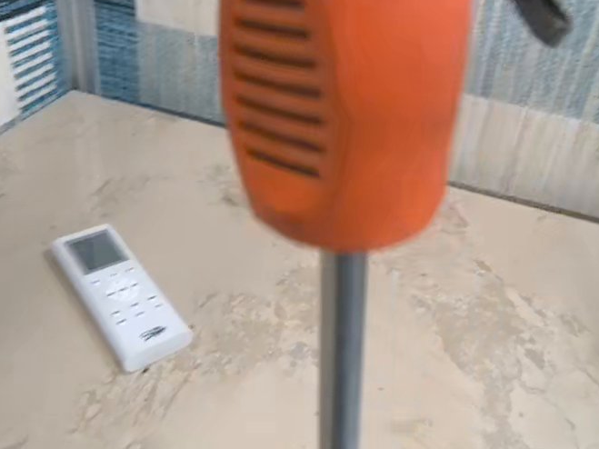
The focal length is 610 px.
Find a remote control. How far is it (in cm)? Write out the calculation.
Position in the image: (135, 317)
Opposite edges: (90, 311), (148, 276)
Span in the image = sqrt((148 - 90)^2 + (311 - 276)^2) = 68 px
Real span: about 5.2 cm
Distance = focal length * real span / span in the image = 610 * 5.2 / 68 = 46.6 cm
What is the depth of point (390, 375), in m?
0.483
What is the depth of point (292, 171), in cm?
6.0
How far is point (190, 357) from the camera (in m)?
0.476
